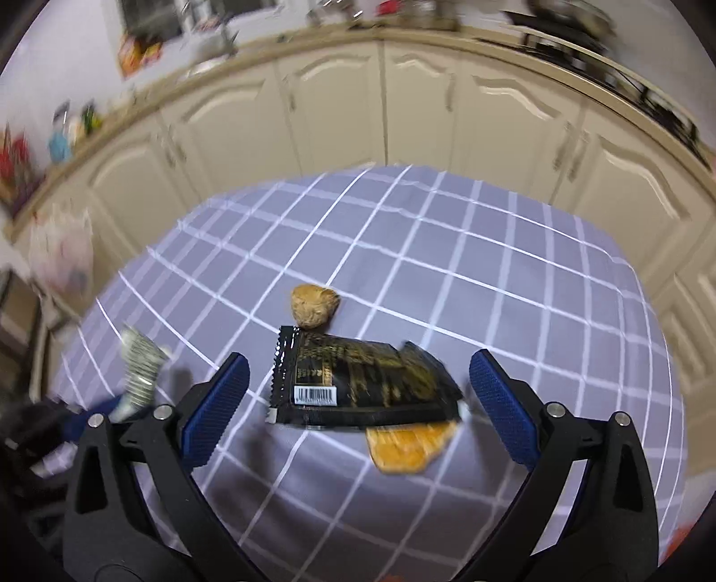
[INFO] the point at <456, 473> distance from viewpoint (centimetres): 9.8
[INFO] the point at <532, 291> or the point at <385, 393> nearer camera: point at <385, 393>
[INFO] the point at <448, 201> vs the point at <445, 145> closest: point at <448, 201>
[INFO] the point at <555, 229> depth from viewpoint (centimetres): 17.8
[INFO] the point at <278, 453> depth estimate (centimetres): 11.1
